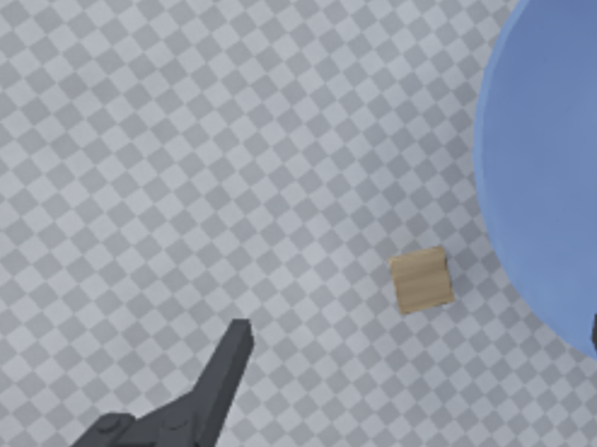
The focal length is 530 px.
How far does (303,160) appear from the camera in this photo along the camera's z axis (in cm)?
21.5

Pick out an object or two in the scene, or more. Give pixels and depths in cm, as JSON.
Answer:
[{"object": "block", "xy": [421, 279], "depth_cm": 20.5}]

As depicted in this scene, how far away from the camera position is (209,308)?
0.23m

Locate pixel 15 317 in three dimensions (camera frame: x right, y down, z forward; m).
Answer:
(-0.101, 0.034, 0.233)

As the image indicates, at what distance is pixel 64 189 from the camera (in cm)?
22.5

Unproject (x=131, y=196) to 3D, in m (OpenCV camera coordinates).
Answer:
(-0.061, -0.011, 0.223)

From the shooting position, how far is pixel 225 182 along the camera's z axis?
219 millimetres

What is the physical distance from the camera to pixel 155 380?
0.760ft

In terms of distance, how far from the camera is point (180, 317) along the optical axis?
228 millimetres

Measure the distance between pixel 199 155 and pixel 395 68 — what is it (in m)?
0.09

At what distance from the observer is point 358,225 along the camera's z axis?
0.710ft

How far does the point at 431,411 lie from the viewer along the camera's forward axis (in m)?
0.22
